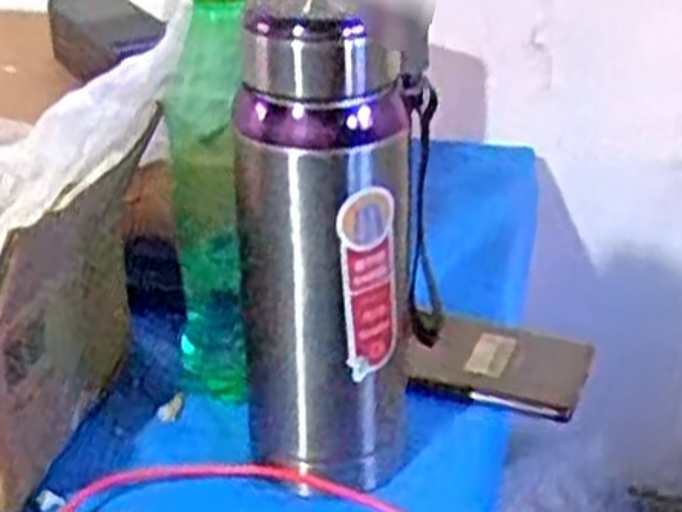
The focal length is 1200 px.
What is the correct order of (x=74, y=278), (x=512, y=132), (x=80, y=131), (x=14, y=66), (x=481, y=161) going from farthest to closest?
(x=512, y=132)
(x=481, y=161)
(x=14, y=66)
(x=74, y=278)
(x=80, y=131)

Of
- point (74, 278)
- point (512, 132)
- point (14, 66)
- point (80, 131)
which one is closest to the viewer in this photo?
point (80, 131)

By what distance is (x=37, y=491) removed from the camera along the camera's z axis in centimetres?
59.0

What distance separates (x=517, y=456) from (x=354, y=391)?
0.48m

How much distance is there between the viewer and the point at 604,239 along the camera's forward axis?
1.22 m

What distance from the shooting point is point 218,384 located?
636 mm

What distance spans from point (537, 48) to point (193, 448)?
430mm

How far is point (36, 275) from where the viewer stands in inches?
21.20

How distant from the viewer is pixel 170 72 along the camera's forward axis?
57.8 centimetres

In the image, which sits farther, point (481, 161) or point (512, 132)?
point (512, 132)

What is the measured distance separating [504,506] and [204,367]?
1.494 ft

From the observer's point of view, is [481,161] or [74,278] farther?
[481,161]

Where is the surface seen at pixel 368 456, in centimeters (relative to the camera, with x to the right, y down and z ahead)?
(1.3, 9.6, 57.9)

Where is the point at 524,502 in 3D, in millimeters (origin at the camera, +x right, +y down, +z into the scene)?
(154, 206, 1014)

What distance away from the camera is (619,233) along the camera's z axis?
3.922 feet

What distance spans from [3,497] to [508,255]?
59.3 cm

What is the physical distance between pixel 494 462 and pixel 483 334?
0.36 meters

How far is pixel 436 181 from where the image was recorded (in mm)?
980

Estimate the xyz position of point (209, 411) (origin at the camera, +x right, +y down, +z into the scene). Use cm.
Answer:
(-6.9, 8.2, 63.5)

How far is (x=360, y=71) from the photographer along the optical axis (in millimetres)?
505

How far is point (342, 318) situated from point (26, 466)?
0.562 ft

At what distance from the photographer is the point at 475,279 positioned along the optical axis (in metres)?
1.09

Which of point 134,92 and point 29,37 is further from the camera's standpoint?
point 29,37
